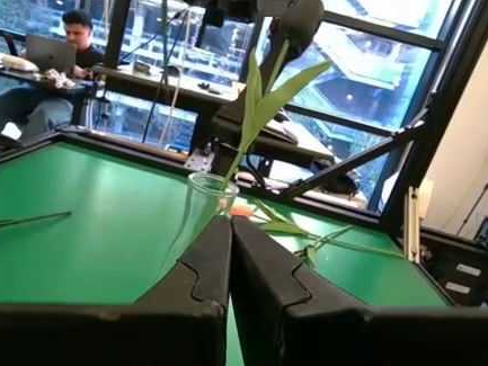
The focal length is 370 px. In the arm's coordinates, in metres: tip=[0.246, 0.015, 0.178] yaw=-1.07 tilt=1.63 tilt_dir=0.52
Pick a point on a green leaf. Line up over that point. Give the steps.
Green leaf: at (274, 101)
Spot straight below the gripper: below the picture
Gap right in the picture ≈ 0.050 m
Gap up in the picture ≈ 0.212 m
Picture right, in the arm's axes = (cos(yaw), sin(yaw)) = (cos(-1.07), sin(-1.07)) = (0.480, -0.877)
Picture up, in the arm's axes = (-sin(yaw), cos(yaw)) = (0.877, 0.480)
Move = gap right × picture right + gap up × picture up = 0.050 × (0.480, -0.877) + 0.212 × (0.877, 0.480) = (0.210, 0.058) m
New position = tip + move = (0.246, 0.015) + (0.210, 0.058) = (0.456, 0.073) m
Distance to move = √(0.210² + 0.058²) = 0.218 m
Already lined up (within 0.02 m)? 0.218 ≥ 0.02, so no
